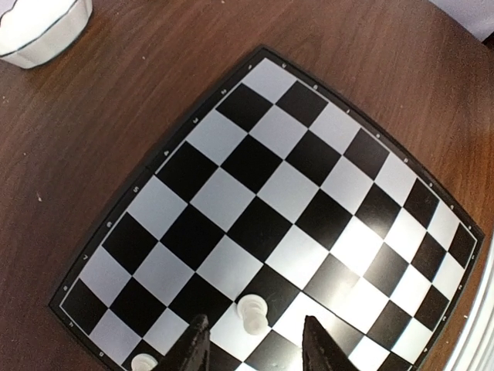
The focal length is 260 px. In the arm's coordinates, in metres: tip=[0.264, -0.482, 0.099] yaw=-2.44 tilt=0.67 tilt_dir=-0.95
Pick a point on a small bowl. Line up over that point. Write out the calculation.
Small bowl: pixel (65, 28)
Where the gripper would land: (249, 300)
Offset right in the image ≈ -0.193 m
Offset up in the image ≈ 0.233 m
Image right, in the arm's axes = (cos(yaw), sin(yaw)) = (cos(-2.44), sin(-2.44)) = (-0.764, -0.645)
Image up, in the arm's axes = (-sin(yaw), cos(yaw)) = (0.645, -0.764)
Move = offset right × image right + offset up × image up = -0.193 × (-0.764, -0.645) + 0.233 × (0.645, -0.764) = (0.298, -0.054) m
Target = tip + move = (0.264, -0.482) + (0.298, -0.054) = (0.562, -0.536) m
Length of the move = √(0.298² + (-0.054)²) = 0.303 m
Lined up before the move (within 0.02 m)? 0.303 ≥ 0.02, so no
